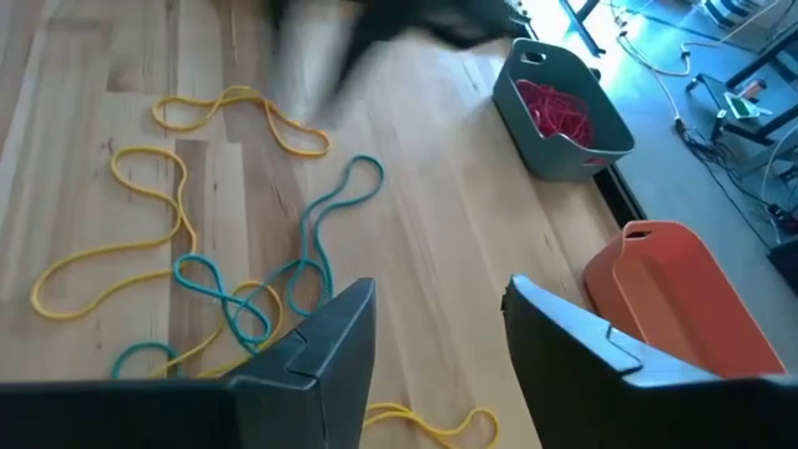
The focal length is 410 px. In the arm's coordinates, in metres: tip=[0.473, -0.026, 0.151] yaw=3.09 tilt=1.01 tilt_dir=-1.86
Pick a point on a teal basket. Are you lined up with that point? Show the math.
Teal basket: at (541, 62)
Spot straight below the gripper: (329, 403)
Error right in the image ≈ 0.191 m
Error up in the image ≈ 0.364 m
Image right, in the arm's axes = (cos(yaw), sin(yaw)) = (cos(3.09), sin(3.09)) = (-0.999, 0.052)
Image up, in the arm's axes = (-sin(yaw), cos(yaw)) = (-0.052, -0.999)
Move = error right × image right + error up × image up = 0.191 × (-0.999, 0.052) + 0.364 × (-0.052, -0.999) = (-0.210, -0.354) m
Target = tip + move = (0.473, -0.026) + (-0.210, -0.354) = (0.263, -0.380) m
Length of the move = √((-0.210)² + (-0.354)²) = 0.412 m
Lined up (within 0.02 m)? 0.412 ≥ 0.02, so no
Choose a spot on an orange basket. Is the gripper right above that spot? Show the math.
Orange basket: at (661, 291)
Spot straight below the gripper: (329, 403)
Error right in the image ≈ 0.297 m
Error up in the image ≈ 0.116 m
Image right, in the arm's axes = (cos(yaw), sin(yaw)) = (cos(3.09), sin(3.09)) = (-0.999, 0.052)
Image up, in the arm's axes = (-sin(yaw), cos(yaw)) = (-0.052, -0.999)
Move = error right × image right + error up × image up = 0.297 × (-0.999, 0.052) + 0.116 × (-0.052, -0.999) = (-0.303, -0.100) m
Target = tip + move = (0.473, -0.026) + (-0.303, -0.100) = (0.170, -0.126) m
Length of the move = √((-0.303)² + (-0.100)²) = 0.319 m
Lined up (within 0.02 m)? 0.319 ≥ 0.02, so no
